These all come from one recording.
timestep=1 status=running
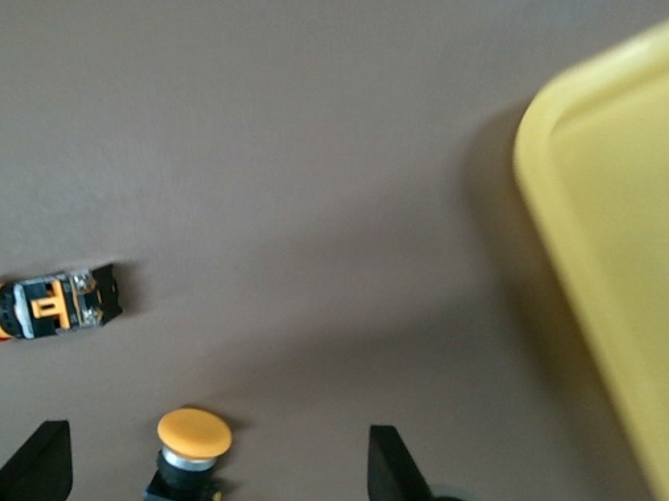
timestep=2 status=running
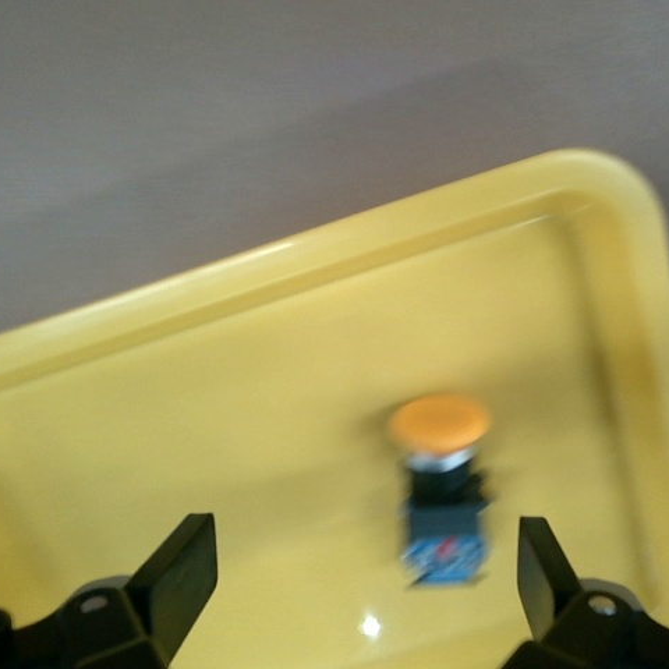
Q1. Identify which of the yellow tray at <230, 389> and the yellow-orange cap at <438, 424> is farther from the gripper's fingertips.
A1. The yellow tray

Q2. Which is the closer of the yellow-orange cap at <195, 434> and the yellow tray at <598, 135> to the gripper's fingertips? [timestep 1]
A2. The yellow-orange cap

